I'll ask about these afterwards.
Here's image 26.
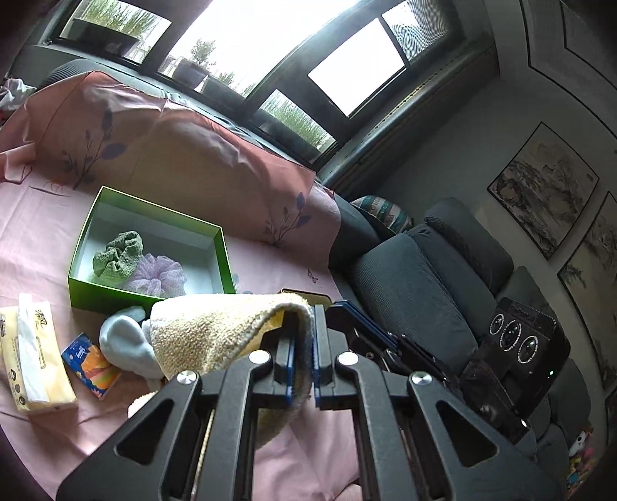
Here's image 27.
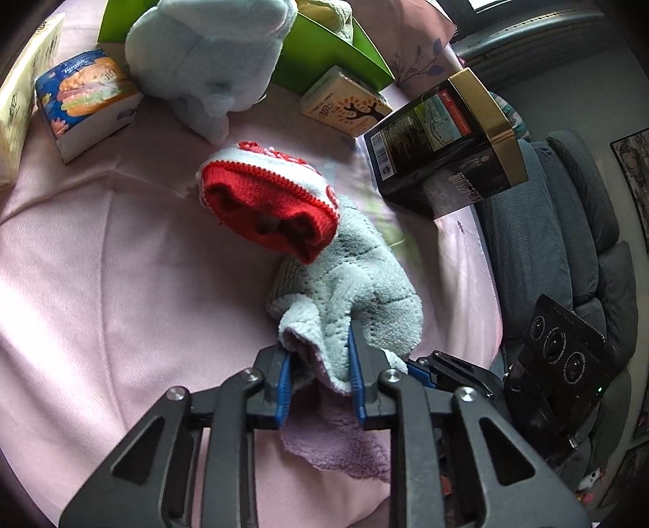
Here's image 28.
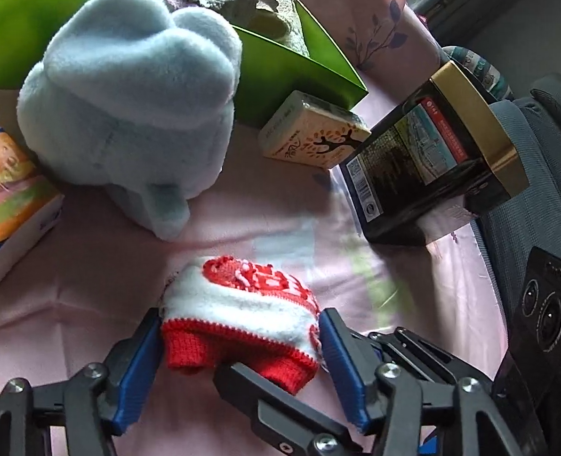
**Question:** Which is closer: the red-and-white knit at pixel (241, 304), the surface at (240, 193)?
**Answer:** the red-and-white knit at pixel (241, 304)

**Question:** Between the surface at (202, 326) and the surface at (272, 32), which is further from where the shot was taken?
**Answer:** the surface at (272, 32)

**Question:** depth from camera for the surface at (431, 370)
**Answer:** around 0.122 m

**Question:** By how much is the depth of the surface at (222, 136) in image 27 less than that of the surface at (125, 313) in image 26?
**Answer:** 0.101 m

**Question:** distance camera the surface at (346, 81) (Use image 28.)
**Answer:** around 0.187 m

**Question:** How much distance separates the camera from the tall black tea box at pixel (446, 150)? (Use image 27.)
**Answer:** around 0.178 m

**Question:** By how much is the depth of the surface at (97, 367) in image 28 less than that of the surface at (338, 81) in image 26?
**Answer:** 1.047 m

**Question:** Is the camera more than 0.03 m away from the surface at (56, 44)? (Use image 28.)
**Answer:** yes

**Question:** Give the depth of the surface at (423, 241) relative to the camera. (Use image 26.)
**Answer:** around 1.063 m

